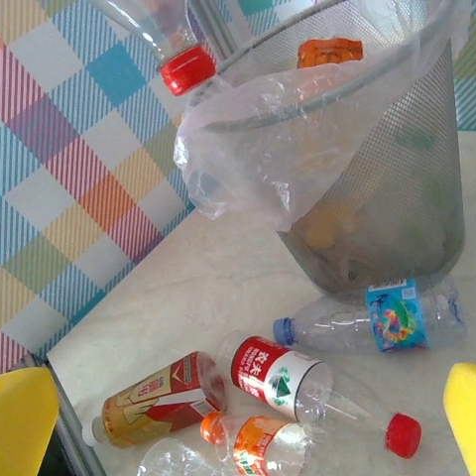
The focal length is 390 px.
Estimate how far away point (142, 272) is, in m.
0.765
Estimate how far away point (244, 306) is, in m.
0.565
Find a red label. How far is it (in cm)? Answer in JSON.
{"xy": [255, 356], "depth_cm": 41.3}
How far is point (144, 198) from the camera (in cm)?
83.3
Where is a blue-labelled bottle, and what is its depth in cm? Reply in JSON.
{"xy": [408, 312], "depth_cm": 36.7}
